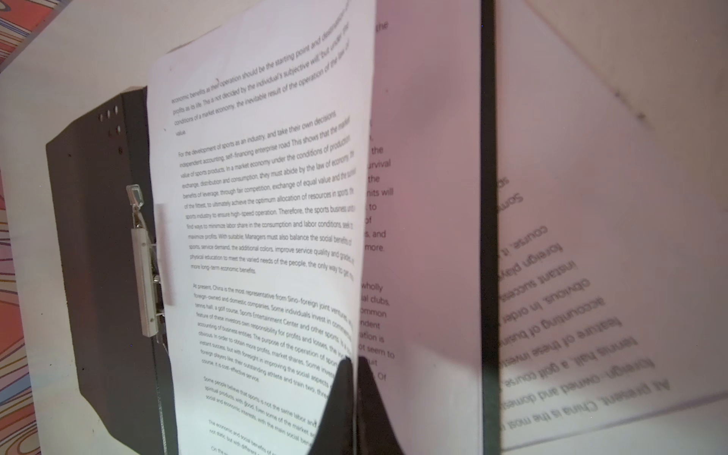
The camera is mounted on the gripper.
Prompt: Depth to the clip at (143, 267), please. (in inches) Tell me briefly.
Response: Somewhere near 8.2 inches.

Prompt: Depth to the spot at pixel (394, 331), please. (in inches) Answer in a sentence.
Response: I'd estimate 4.5 inches.

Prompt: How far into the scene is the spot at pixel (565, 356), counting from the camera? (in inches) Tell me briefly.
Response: Somewhere near 3.3 inches.

